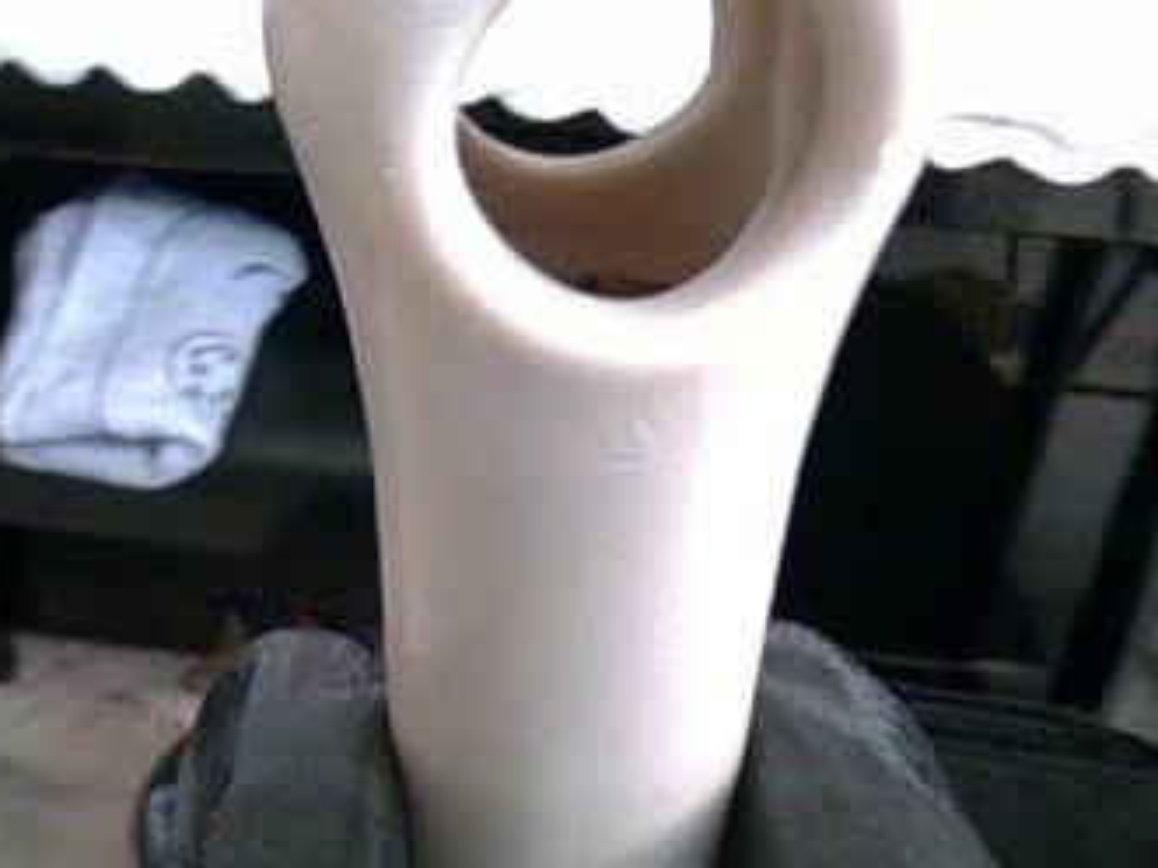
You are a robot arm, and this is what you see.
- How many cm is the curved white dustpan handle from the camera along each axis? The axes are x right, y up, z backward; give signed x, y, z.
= 0.7, 0.8, -6.3
